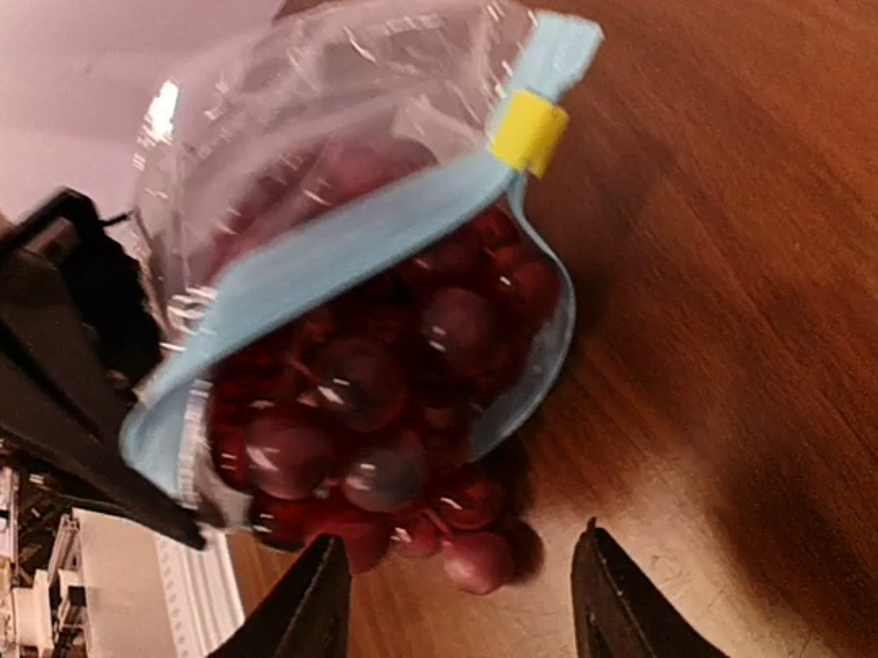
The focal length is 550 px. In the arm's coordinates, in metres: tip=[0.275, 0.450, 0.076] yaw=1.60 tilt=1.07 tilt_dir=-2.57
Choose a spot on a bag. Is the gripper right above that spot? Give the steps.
Bag: at (336, 162)
Going straight down, the gripper lands at: (617, 534)
Offset right in the image ≈ -0.010 m
Offset up in the image ≈ 0.078 m
Image right, in the arm's axes = (cos(yaw), sin(yaw)) = (cos(1.60), sin(1.60)) = (-0.029, 1.000)
Image up, in the arm's axes = (-sin(yaw), cos(yaw)) = (-1.000, -0.029)
Move = offset right × image right + offset up × image up = -0.010 × (-0.029, 1.000) + 0.078 × (-1.000, -0.029) = (-0.078, -0.012) m
New position = tip + move = (0.275, 0.450) + (-0.078, -0.012) = (0.197, 0.438) m
Distance to move = √((-0.078)² + (-0.012)²) = 0.079 m
Lined up (within 0.02 m)? 0.079 ≥ 0.02, so no
